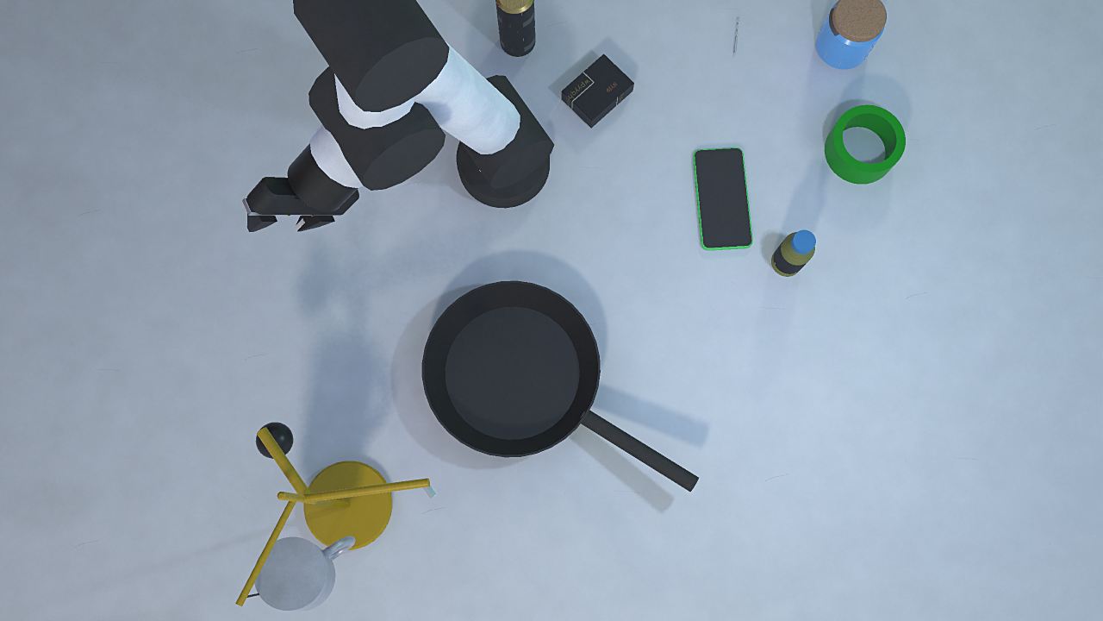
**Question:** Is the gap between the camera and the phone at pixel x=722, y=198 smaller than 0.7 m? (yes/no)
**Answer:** No

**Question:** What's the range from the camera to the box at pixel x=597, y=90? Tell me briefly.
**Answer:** 1.43 m.

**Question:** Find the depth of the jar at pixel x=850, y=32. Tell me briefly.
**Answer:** The jar at pixel x=850, y=32 sits about 1.38 m away.

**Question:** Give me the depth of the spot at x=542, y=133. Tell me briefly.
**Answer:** About 1.29 m from the camera.

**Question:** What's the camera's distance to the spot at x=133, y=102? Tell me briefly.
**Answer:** Looks like 1.46 m.

